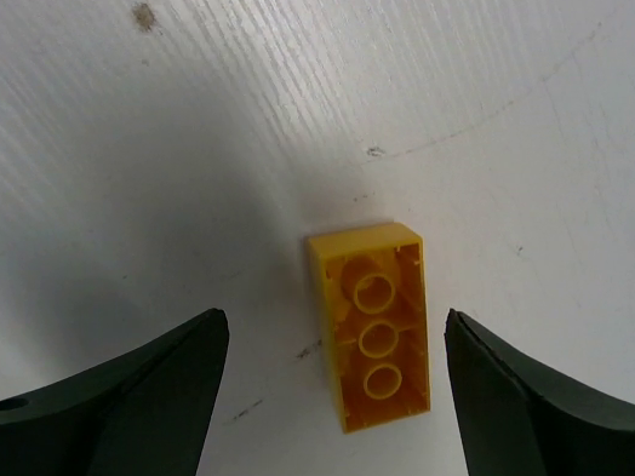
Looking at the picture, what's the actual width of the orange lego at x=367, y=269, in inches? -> Just about 1.3 inches.
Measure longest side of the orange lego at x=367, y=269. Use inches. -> It comes to about 2.6 inches.
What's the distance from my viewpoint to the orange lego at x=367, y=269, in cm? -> Maybe 14.2 centimeters.
